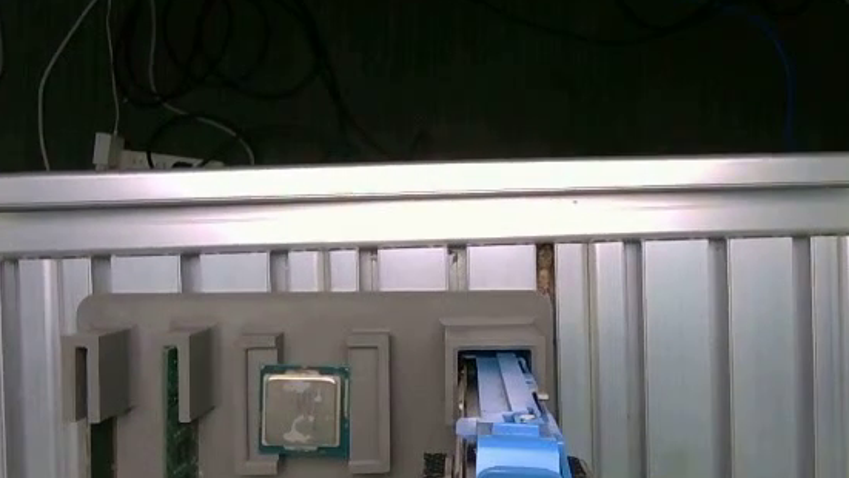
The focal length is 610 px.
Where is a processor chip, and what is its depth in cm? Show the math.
Location: (304, 412)
Endpoints: (260, 409), (348, 411)
Apparent size = sqrt((348 - 260)^2 + (411 - 409)^2) = 88 px
Physical size ≈ 3.6 cm
Depth = focal length * physical size / apparent size = 610 * 3.6 / 88 = 25.0 cm
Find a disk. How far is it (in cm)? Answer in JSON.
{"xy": [515, 461], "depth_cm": 12.7}
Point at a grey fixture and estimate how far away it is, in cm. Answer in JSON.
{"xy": [401, 315], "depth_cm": 26.8}
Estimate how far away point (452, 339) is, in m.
0.242
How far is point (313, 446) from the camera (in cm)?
25.6
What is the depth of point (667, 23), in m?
1.119
